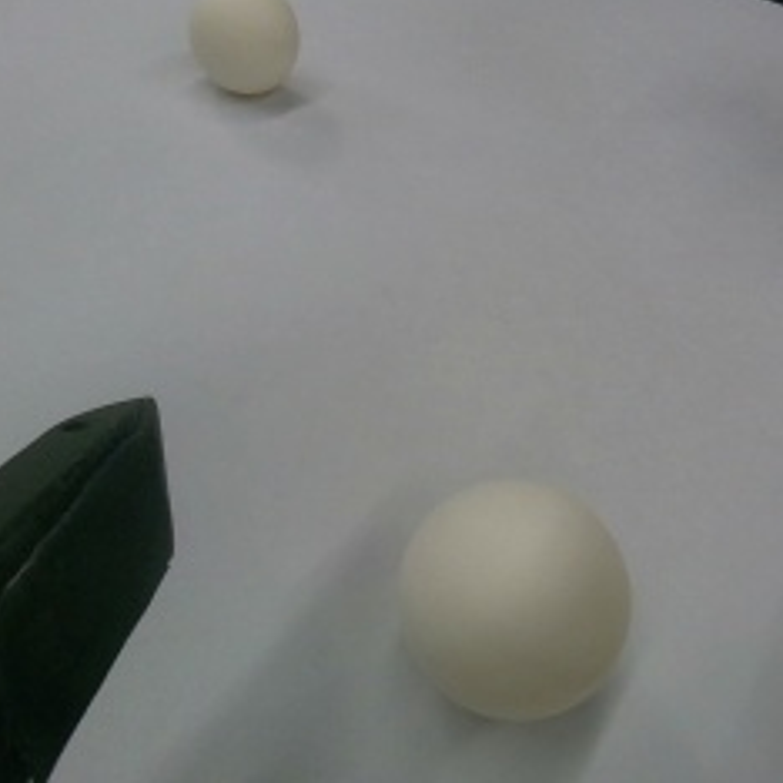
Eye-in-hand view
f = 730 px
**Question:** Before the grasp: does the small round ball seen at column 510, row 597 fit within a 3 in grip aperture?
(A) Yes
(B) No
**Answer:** A

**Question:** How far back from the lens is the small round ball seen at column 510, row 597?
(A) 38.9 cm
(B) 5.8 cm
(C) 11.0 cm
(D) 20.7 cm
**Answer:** C

